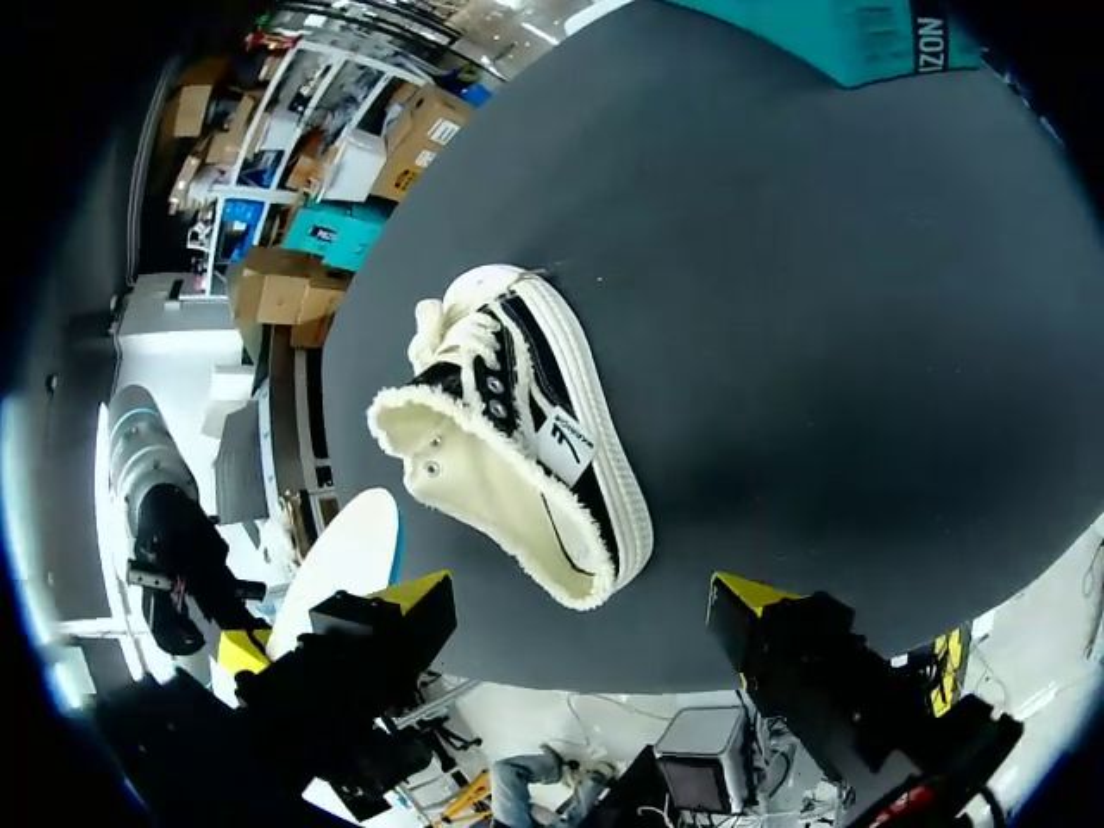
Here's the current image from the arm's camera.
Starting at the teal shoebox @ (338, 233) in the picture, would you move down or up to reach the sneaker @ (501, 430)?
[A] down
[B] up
A
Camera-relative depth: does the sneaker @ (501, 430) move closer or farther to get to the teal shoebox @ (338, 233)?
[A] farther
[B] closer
A
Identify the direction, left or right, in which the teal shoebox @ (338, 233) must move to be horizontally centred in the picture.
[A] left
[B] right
B
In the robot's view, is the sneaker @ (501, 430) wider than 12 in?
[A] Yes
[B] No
B
